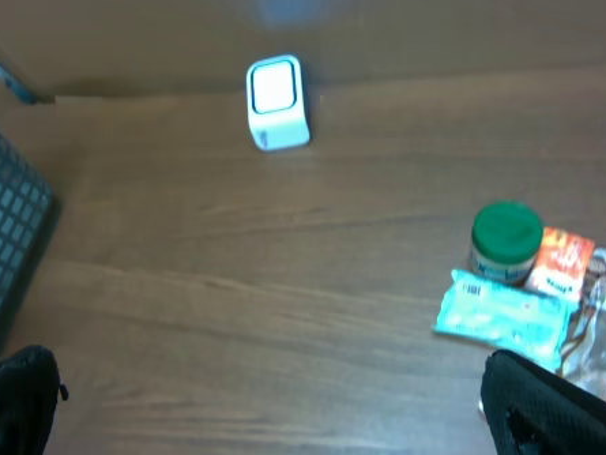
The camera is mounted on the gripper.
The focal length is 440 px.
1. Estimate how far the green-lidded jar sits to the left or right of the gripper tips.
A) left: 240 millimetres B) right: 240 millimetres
B
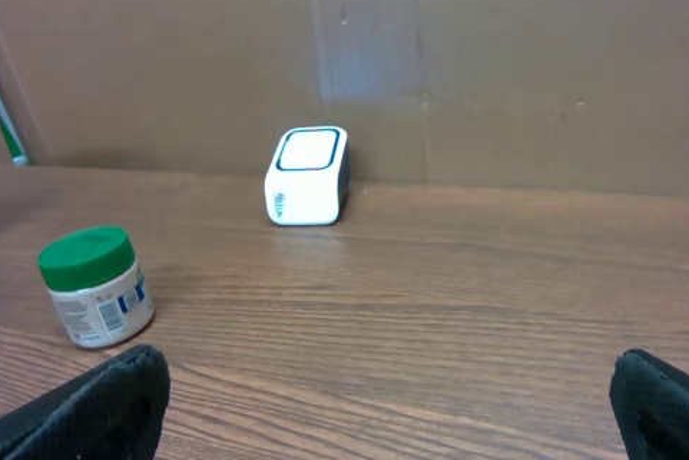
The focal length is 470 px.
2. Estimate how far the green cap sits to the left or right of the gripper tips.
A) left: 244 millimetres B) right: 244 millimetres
A
